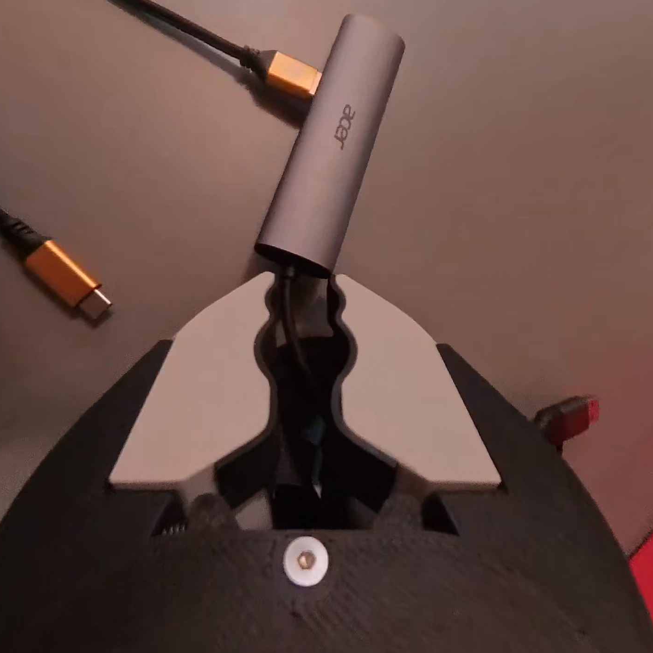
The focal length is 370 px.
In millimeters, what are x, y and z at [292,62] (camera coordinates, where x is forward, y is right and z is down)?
(138, -14, -103)

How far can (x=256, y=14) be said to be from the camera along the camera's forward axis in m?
0.145

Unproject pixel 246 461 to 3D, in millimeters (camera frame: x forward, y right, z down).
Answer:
(70, -15, 25)

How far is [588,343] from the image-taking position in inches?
7.96

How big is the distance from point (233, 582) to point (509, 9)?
268mm

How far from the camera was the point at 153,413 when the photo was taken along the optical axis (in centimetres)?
7.4

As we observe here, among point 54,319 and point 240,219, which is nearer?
point 54,319

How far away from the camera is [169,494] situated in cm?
6.2

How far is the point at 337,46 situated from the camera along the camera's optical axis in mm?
143

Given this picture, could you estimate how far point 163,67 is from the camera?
0.433ft

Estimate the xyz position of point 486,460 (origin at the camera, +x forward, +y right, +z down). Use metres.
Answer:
(0.071, 0.028, 0.024)

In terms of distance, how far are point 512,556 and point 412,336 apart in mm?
51

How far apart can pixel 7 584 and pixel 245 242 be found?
4.49 inches

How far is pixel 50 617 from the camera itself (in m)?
0.045

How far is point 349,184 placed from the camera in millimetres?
136

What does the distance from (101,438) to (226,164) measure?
0.110m

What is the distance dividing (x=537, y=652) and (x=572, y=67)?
26.6 centimetres

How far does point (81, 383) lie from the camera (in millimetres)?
121

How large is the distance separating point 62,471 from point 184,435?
0.020 metres
